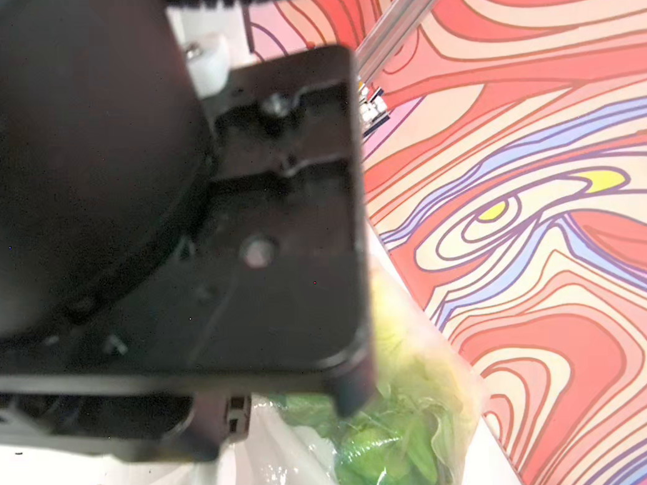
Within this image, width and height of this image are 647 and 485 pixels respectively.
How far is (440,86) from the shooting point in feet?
2.085

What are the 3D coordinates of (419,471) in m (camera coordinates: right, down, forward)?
(0.070, 0.167, 0.338)

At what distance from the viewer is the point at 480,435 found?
547 mm

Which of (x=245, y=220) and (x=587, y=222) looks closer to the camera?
(x=245, y=220)

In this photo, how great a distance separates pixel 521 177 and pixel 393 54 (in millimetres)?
244

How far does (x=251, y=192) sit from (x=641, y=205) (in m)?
0.560

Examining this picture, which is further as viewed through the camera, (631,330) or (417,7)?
(417,7)

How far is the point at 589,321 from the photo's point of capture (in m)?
0.545

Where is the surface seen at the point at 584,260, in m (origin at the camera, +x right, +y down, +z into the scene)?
(0.279, 0.023, 0.547)

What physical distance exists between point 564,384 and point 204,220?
59.7 centimetres

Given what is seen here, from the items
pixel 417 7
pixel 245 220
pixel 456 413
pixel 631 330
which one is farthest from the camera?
pixel 417 7

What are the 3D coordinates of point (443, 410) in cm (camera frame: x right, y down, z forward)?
(9.0, 12.5, 35.2)

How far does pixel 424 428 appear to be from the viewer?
34.1 centimetres

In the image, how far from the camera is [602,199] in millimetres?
536

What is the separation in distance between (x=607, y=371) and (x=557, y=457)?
114mm

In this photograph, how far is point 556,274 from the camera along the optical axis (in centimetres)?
56.2

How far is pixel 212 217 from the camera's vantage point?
0.062 meters

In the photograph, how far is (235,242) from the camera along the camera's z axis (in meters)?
0.058

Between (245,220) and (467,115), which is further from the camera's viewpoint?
(467,115)

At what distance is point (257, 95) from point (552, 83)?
22.21 inches

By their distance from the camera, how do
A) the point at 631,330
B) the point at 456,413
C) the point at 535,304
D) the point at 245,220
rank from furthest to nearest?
the point at 535,304
the point at 631,330
the point at 456,413
the point at 245,220

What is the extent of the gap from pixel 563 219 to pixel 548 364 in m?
0.161

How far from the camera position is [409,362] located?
15.15 inches
